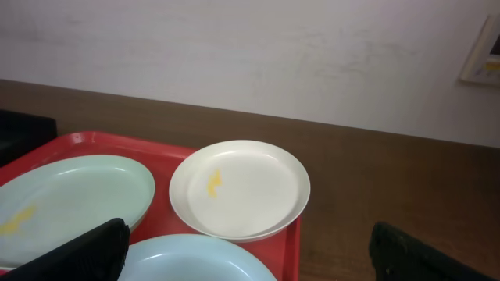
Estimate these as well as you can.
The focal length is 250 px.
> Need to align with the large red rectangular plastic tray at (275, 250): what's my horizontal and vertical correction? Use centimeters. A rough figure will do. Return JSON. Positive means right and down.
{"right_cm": 3, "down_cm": 16}
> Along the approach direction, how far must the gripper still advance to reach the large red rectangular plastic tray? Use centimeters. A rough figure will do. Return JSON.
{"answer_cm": 13}
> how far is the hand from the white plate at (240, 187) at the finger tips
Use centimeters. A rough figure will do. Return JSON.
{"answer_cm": 27}
